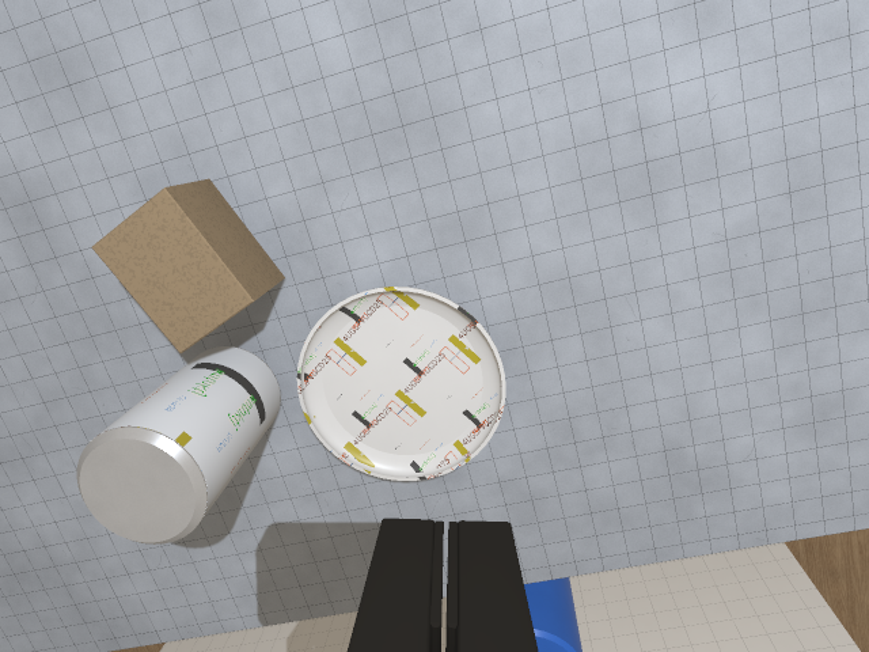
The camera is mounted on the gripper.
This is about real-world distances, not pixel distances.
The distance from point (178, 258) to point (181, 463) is 10.9 centimetres.
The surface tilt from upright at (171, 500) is 90 deg.
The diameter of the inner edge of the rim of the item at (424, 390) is 12.9 centimetres.
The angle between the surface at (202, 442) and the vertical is 0 deg.
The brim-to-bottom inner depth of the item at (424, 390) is 0.9 centimetres.
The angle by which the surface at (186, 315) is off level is 0 deg.
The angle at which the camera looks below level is 71 deg.
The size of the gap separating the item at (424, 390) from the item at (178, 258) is 3.3 centimetres.
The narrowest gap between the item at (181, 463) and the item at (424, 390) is 1.5 centimetres.
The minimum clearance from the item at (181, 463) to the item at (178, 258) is 1.4 centimetres.
